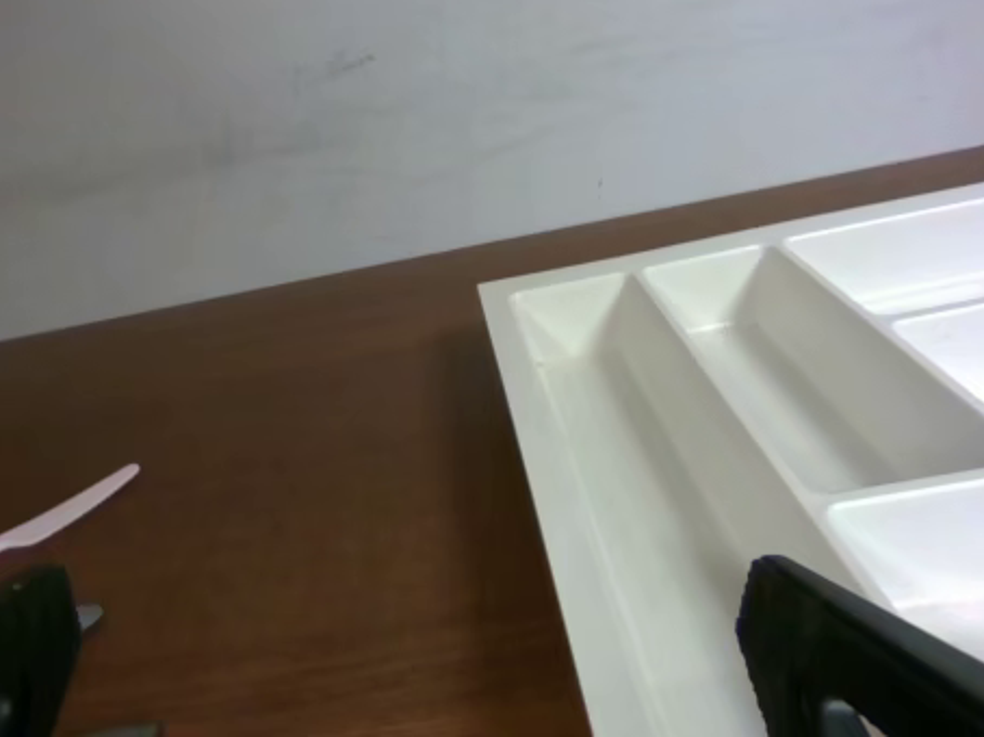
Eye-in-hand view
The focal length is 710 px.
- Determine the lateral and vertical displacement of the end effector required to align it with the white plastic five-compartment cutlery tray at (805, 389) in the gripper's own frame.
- right: 0.203 m; down: 0.107 m
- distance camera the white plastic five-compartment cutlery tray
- 0.365 m
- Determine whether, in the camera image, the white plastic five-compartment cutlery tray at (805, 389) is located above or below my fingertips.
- above
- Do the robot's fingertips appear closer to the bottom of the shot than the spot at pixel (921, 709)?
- no
